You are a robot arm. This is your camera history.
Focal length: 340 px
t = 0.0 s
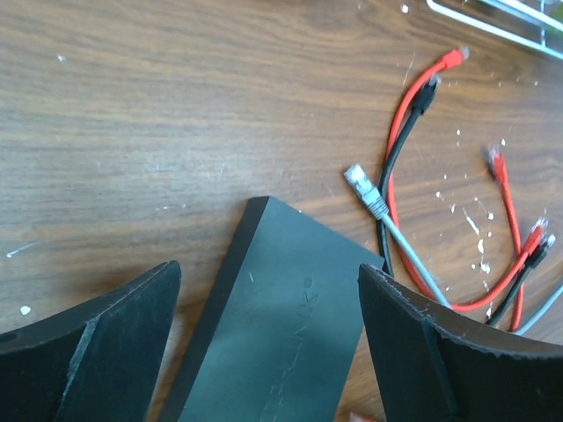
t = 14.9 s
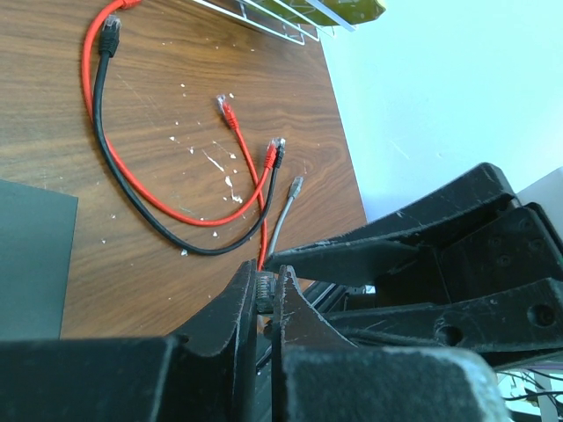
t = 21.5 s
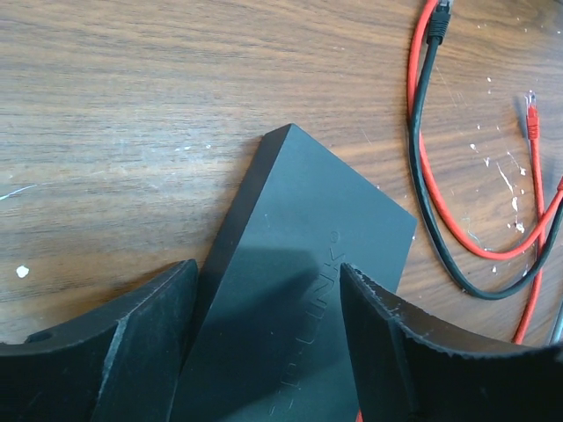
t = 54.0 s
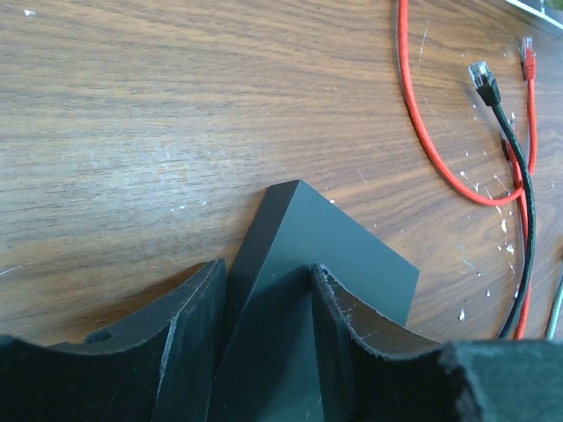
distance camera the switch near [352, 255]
16.6 centimetres
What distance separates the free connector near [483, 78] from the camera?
28.1 centimetres
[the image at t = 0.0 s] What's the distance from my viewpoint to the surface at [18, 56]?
15.2 centimetres
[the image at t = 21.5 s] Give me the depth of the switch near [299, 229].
15.0 centimetres
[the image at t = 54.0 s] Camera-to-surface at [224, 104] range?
15.8 centimetres
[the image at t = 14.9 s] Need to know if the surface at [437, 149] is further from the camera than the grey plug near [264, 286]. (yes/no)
yes
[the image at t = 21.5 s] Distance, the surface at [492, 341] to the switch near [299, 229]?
9.1 centimetres
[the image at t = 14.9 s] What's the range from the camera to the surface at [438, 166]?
73.1 centimetres
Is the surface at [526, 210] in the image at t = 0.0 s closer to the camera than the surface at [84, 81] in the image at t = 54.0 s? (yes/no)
no
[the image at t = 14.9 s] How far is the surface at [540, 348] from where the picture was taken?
12.1 centimetres
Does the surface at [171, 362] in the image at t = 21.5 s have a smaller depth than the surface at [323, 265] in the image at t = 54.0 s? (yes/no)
yes
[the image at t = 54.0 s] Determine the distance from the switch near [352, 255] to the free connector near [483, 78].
21.9 centimetres
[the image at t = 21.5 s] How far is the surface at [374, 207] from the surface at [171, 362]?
11.6 centimetres
